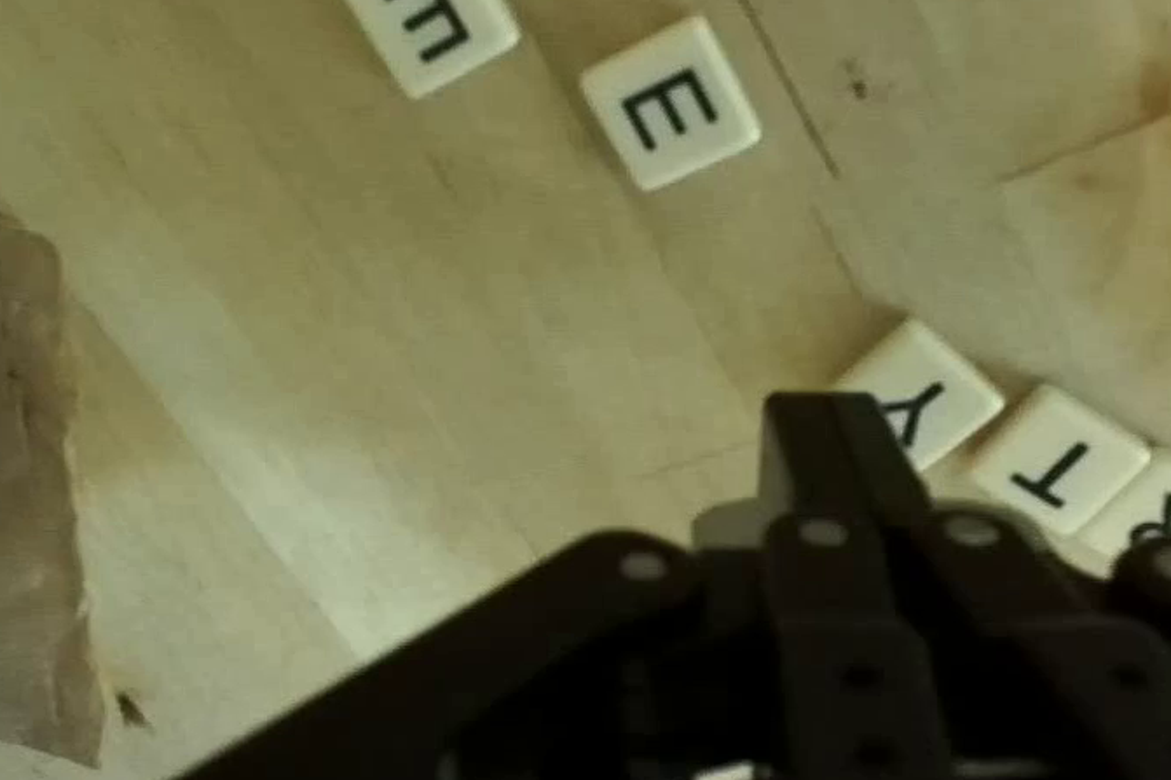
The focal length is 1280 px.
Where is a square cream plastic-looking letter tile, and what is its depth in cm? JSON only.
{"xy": [1058, 463], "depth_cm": 18.7}
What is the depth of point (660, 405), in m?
0.200
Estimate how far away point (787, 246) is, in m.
0.182
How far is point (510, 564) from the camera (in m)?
0.223
